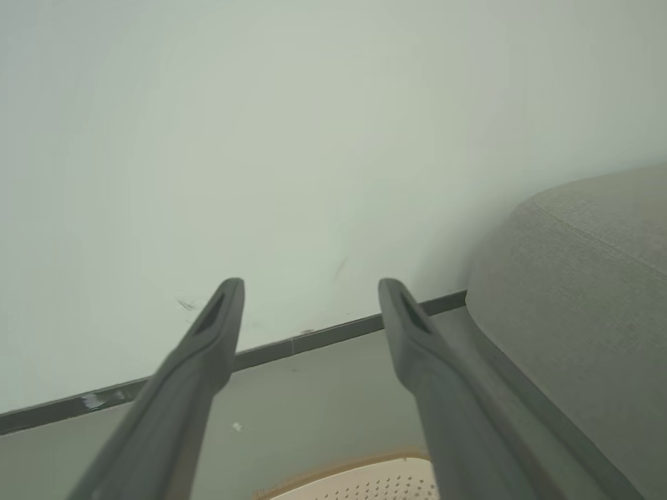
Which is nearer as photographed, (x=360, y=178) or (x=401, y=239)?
(x=360, y=178)

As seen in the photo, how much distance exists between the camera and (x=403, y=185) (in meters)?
0.556

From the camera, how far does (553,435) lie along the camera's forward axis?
540mm

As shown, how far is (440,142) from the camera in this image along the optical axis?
536 mm

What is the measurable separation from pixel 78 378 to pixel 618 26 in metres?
1.040

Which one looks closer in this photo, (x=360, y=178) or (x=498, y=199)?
(x=360, y=178)

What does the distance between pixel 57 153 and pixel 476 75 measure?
54.9cm

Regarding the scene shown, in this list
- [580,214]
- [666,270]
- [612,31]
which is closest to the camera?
[666,270]

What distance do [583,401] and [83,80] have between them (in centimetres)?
69.1

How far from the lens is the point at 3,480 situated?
0.453 m

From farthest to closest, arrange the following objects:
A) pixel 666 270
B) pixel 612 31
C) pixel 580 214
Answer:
pixel 612 31
pixel 580 214
pixel 666 270

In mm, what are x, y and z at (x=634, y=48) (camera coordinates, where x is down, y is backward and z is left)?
(-340, -566, -505)

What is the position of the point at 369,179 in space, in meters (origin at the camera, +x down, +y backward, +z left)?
(-0.108, -0.525, -0.055)

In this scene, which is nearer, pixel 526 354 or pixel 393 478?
pixel 393 478

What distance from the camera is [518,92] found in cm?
53.6

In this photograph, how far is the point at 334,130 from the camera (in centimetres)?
46.5

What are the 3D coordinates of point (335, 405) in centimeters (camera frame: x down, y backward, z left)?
(27.6, -58.9, -0.4)

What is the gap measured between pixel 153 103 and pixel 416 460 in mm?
500

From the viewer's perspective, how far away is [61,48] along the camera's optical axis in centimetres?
31.7

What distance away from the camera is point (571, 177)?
687 mm

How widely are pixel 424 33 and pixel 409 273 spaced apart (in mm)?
402

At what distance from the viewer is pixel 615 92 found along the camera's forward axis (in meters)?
0.606

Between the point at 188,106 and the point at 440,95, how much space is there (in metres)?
0.342
